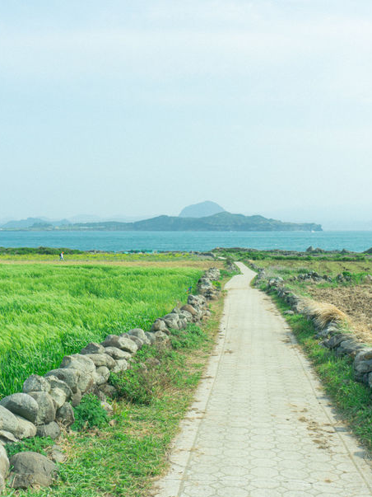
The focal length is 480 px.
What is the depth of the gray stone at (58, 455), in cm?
541.0
